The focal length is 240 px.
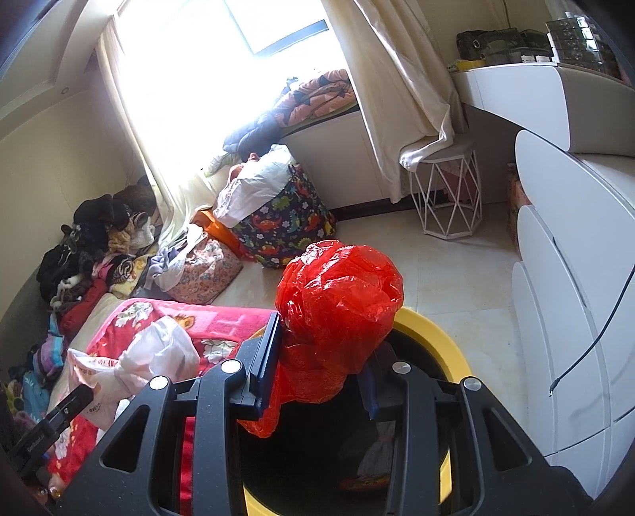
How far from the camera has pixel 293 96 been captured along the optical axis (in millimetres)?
1144

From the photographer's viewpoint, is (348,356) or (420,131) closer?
(348,356)

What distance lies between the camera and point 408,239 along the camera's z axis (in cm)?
114.9

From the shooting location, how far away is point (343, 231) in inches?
57.04

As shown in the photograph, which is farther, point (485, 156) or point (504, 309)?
point (485, 156)

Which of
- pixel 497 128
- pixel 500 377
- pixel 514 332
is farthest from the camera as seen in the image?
pixel 497 128

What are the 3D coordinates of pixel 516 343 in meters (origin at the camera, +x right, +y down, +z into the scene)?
(0.615, 0.256, 0.524)

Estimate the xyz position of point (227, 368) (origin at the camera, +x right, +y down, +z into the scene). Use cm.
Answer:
(-3.1, 3.8, 7.6)

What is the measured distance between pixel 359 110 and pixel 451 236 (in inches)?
30.40

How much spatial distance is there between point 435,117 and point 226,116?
1676 millimetres

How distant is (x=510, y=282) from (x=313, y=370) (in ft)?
3.073

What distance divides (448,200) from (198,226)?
157.4cm

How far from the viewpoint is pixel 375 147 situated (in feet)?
3.298

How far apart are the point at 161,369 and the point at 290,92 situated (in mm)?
1458

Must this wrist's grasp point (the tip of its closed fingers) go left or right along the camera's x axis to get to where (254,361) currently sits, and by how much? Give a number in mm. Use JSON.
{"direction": "left", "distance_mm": 24}

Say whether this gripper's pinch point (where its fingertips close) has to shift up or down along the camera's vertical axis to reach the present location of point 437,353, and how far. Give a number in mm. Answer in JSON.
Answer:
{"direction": "down", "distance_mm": 51}

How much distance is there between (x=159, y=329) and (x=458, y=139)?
42.74 inches

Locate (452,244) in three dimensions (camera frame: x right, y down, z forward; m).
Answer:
(0.621, -0.072, 0.989)

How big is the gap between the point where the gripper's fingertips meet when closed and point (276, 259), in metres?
1.207

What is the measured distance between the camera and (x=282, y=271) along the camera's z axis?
1382 mm

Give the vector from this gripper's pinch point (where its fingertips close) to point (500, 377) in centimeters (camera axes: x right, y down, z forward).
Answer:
(52.3, 29.7, 35.5)

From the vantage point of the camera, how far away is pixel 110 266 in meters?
1.310

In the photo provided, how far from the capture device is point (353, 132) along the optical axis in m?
1.147

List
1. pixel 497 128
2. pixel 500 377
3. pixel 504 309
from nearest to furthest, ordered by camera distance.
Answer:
pixel 500 377, pixel 504 309, pixel 497 128

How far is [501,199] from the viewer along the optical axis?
0.975 metres

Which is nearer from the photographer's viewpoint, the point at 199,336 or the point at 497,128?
the point at 199,336

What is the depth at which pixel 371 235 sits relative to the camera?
4.288 ft
